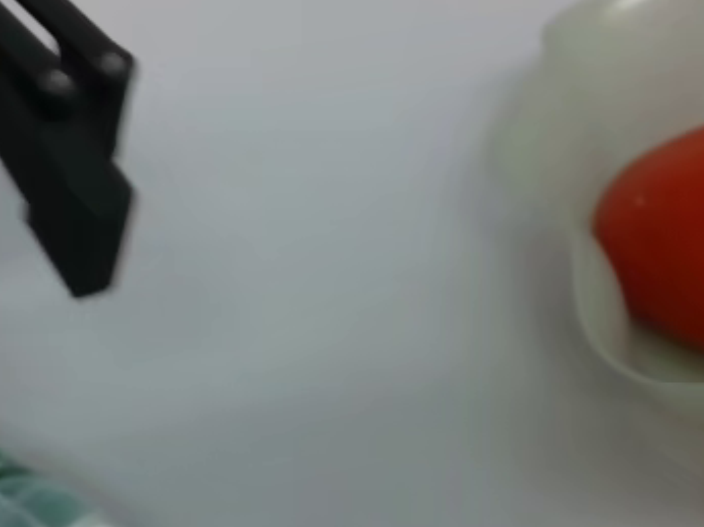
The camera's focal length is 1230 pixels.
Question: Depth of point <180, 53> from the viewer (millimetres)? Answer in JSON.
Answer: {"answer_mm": 463}

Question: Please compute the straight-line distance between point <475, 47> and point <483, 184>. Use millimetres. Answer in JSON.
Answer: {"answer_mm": 80}

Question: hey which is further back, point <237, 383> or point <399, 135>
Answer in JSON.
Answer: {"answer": "point <399, 135>"}

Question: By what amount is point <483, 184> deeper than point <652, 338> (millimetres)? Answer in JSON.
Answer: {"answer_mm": 61}

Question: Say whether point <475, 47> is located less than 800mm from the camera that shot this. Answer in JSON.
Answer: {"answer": true}

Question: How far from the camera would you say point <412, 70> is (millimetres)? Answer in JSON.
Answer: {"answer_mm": 461}

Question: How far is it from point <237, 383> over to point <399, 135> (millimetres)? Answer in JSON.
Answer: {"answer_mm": 127}

